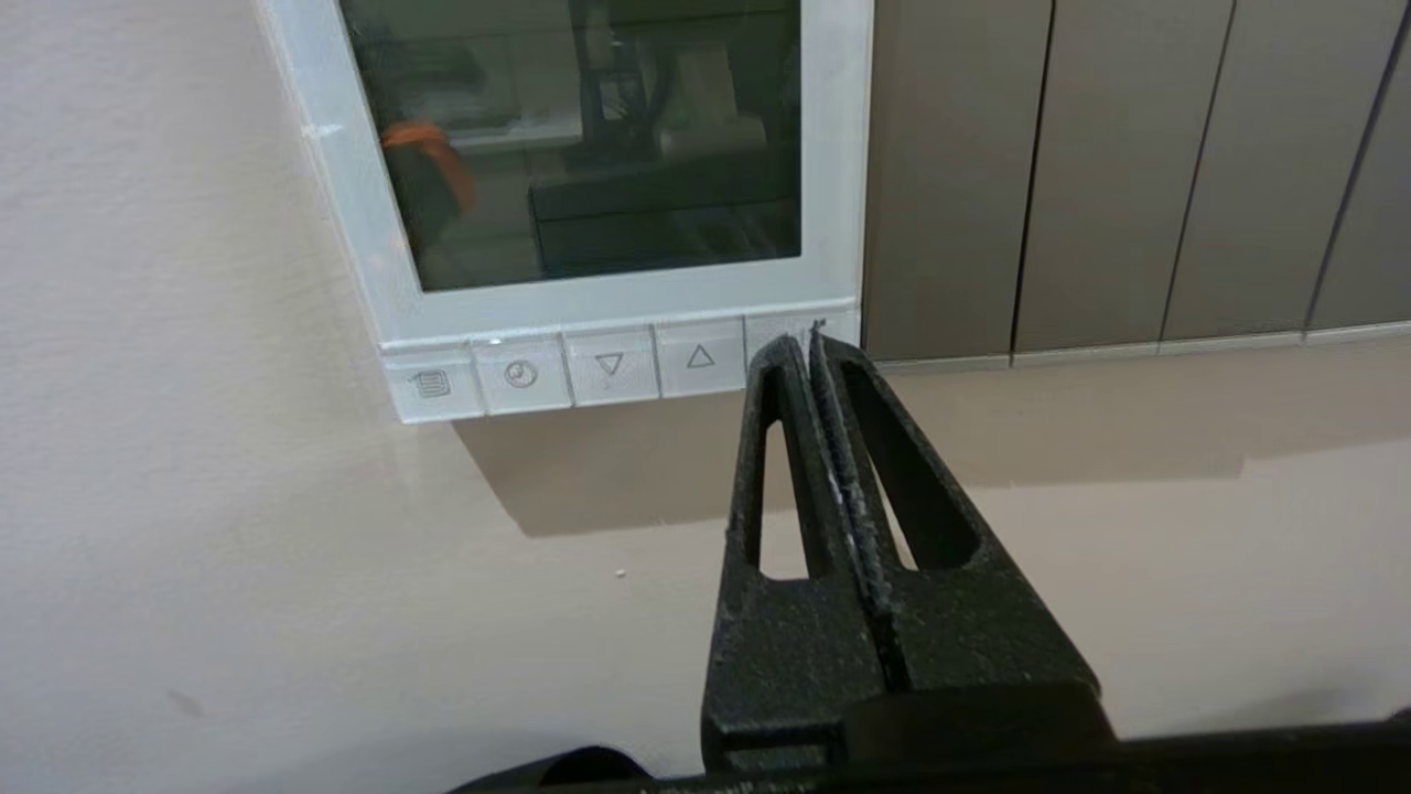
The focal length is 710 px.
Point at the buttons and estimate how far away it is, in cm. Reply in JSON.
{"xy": [618, 367], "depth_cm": 12.4}
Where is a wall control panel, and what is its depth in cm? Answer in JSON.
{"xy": [385, 242], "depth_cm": 11.0}
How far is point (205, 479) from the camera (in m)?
0.150
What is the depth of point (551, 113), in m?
0.102
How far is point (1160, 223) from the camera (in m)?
0.120
